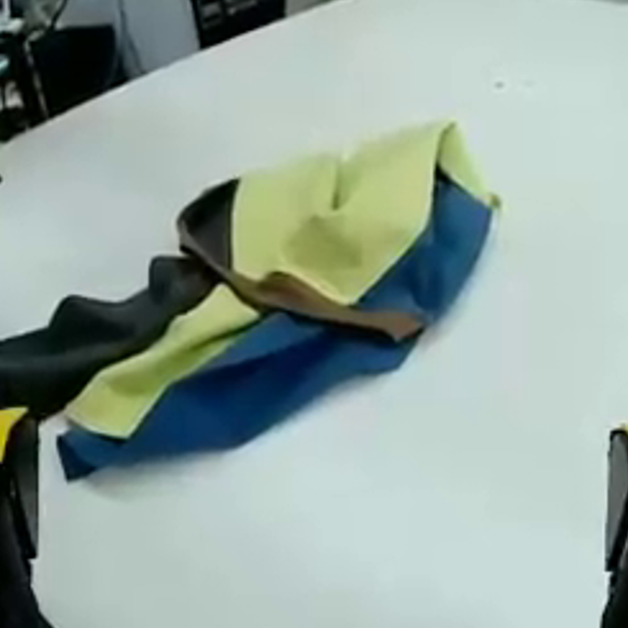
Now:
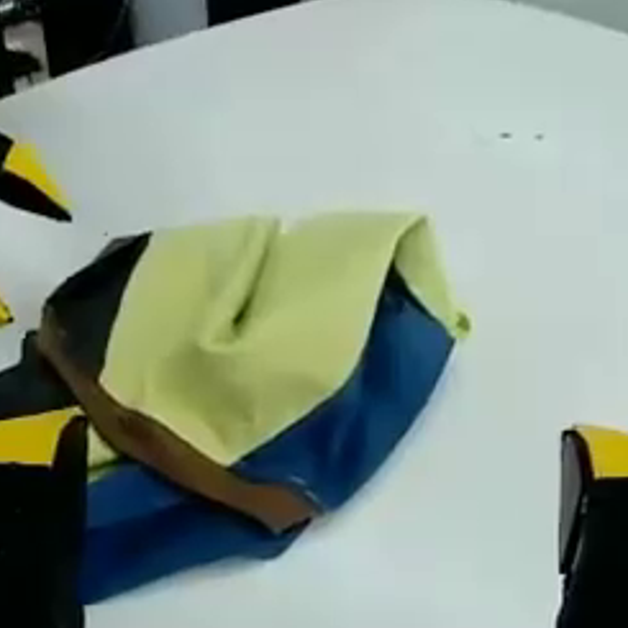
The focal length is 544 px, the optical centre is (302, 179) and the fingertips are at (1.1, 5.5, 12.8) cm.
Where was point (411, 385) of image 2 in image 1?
[466, 242]
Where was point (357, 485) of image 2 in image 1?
[446, 307]
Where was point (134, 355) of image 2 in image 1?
[256, 245]
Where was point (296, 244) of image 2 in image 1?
[360, 154]
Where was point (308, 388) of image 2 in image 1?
[398, 235]
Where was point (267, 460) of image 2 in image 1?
[376, 296]
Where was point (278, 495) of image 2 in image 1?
[391, 317]
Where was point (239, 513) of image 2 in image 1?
[368, 329]
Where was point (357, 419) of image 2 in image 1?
[435, 261]
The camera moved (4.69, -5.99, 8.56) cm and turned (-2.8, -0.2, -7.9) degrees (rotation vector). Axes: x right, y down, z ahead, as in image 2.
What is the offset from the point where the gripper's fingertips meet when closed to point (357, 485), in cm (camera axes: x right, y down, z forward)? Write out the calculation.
Same point in image 1: (446, 307)
Lens distortion: too large to triangulate
Depth ≈ 19.4 cm
Right of the camera ≈ 2.2 cm
Down from the camera ≈ 12.4 cm
Offset = (right, down, depth) - fingertips = (2.2, 12.4, 19.4) - (1.1, 5.5, 12.8) = (1.1, 6.9, 6.6) cm
Between the fingers? no
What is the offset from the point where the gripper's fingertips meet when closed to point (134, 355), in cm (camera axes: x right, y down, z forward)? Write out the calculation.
Same point in image 1: (256, 245)
Lens distortion: too large to triangulate
Depth ≈ 23.3 cm
Right of the camera ≈ -7.8 cm
Down from the camera ≈ 8.1 cm
Offset = (right, down, depth) - fingertips = (-7.8, 8.1, 23.3) - (1.1, 5.5, 12.8) = (-8.9, 2.6, 10.5) cm
Between the fingers? no
